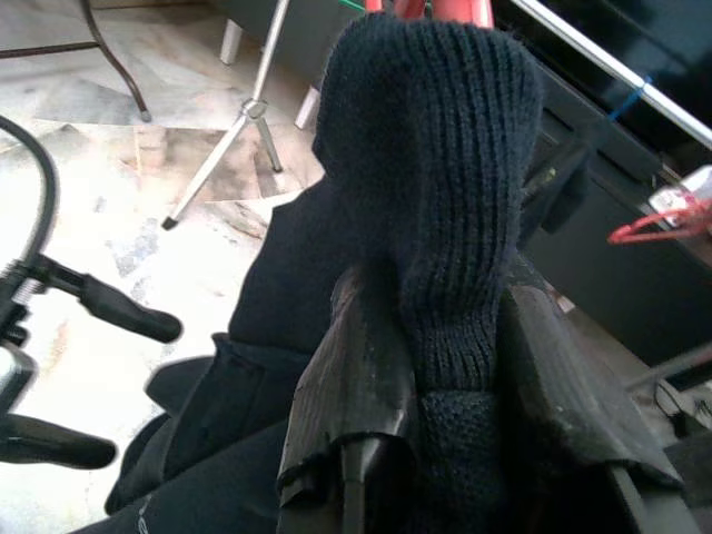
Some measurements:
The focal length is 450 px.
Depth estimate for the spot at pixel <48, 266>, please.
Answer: Roughly 20.3 cm.
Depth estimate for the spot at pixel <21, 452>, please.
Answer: Roughly 18.9 cm.
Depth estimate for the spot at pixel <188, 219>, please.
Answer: Roughly 109.7 cm.
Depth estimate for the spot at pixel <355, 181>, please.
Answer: Roughly 7.6 cm.
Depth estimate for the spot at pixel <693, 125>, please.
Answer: Roughly 66.2 cm.
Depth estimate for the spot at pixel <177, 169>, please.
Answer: Roughly 117.9 cm.
